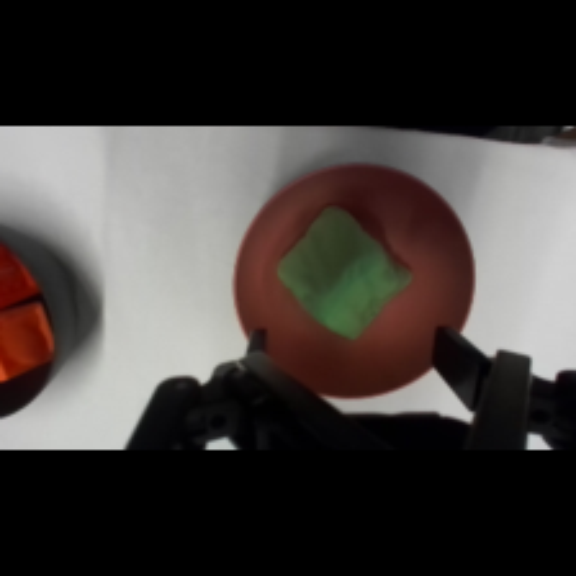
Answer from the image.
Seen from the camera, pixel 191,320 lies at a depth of 30 centimetres.
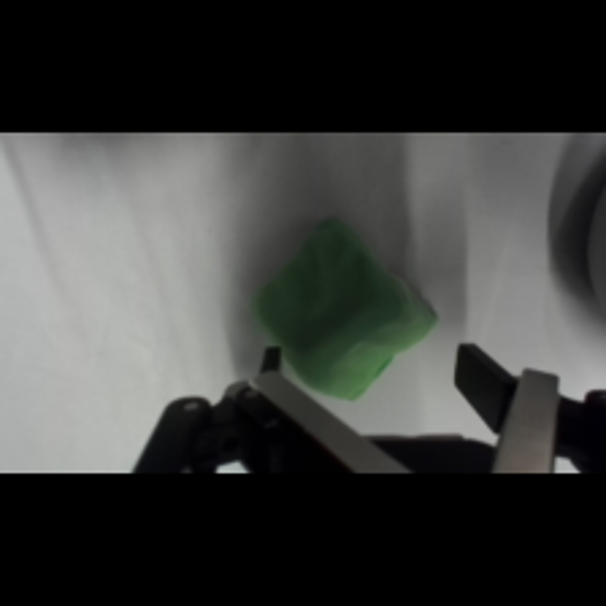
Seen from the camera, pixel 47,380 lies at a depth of 22 centimetres.
